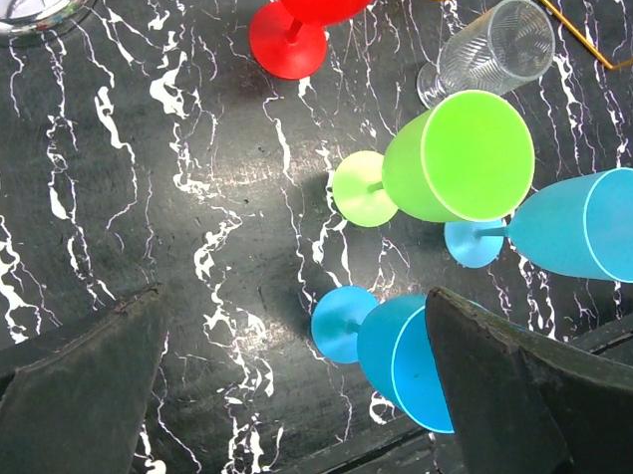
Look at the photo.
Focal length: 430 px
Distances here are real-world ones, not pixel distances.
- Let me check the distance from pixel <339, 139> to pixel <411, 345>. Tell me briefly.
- 20.2 cm or so.
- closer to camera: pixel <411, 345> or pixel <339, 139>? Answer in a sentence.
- Pixel <411, 345> sits closer.
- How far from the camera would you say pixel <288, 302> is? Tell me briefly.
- 40.0 cm, roughly.
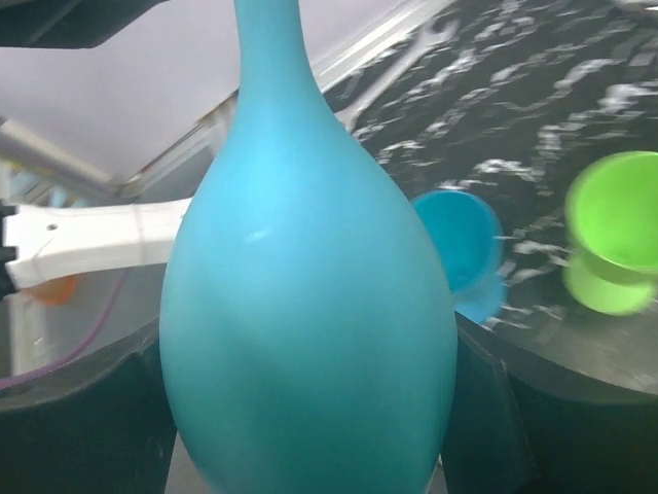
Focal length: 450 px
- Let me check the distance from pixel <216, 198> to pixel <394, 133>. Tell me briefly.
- 54.3 cm or so.
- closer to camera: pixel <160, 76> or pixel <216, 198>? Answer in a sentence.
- Pixel <216, 198> sits closer.
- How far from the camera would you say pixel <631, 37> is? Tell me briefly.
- 50.2 cm, roughly.
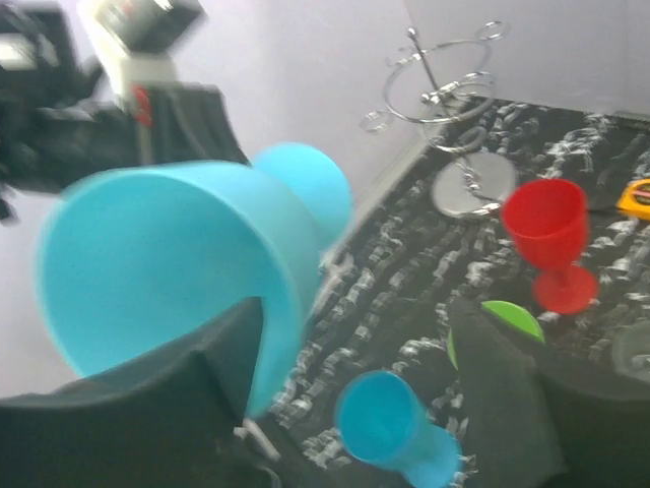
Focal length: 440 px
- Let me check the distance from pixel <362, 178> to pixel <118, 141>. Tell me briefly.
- 69.0 cm or so.
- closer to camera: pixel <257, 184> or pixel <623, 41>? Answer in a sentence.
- Pixel <257, 184> sits closer.
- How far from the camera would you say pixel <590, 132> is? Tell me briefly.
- 67.6 cm, roughly.
